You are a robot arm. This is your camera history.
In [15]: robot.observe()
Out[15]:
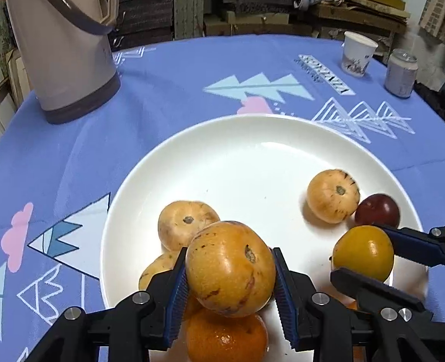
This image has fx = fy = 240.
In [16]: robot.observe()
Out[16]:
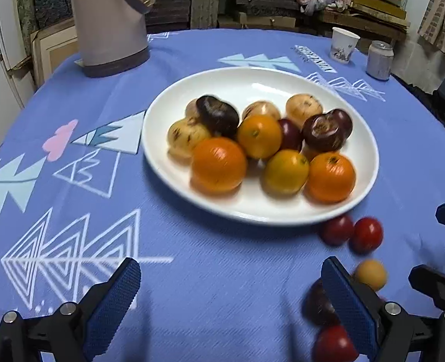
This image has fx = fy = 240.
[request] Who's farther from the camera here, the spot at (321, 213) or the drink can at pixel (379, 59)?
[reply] The drink can at pixel (379, 59) is the more distant one.
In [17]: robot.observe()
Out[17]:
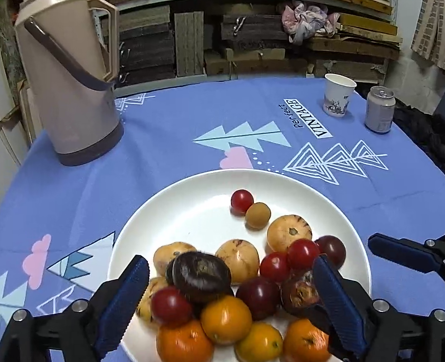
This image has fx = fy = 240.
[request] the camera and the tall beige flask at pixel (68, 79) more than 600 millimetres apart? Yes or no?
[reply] No.
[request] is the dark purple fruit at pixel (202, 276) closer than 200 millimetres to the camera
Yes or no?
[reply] Yes.
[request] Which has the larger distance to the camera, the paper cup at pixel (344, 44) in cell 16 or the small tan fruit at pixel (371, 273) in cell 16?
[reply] the paper cup
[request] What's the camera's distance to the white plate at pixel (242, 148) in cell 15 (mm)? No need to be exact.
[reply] Close to 231 millimetres.
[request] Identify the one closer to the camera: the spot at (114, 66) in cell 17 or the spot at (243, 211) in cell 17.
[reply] Pretty sure it's the spot at (243, 211) in cell 17.
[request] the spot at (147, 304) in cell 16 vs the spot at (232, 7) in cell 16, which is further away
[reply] The spot at (232, 7) in cell 16 sits farther back.
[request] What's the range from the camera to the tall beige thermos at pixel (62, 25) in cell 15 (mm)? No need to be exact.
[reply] 211 millimetres from the camera.
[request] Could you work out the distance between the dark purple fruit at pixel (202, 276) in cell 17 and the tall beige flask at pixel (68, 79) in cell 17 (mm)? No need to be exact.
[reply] Approximately 353 millimetres.
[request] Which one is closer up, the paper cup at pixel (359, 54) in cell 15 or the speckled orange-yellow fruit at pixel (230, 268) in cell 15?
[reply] The speckled orange-yellow fruit is closer to the camera.
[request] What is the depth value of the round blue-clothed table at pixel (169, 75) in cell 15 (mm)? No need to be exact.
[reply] I'd estimate 377 millimetres.
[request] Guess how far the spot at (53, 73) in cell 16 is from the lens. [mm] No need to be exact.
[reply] 442 millimetres or so.
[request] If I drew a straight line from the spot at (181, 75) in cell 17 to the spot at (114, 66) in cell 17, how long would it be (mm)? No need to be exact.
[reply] 1022 millimetres
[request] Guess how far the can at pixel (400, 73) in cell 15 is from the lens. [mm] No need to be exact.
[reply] The depth is 321 millimetres.
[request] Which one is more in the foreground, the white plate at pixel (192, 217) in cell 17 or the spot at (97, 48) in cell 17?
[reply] Pretty sure it's the white plate at pixel (192, 217) in cell 17.
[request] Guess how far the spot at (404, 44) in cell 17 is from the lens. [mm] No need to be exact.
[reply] It's roughly 1053 millimetres from the lens.
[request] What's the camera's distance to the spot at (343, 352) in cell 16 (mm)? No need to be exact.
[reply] Roughly 105 millimetres from the viewpoint.
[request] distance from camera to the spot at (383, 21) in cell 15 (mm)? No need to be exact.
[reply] Its depth is about 954 millimetres.
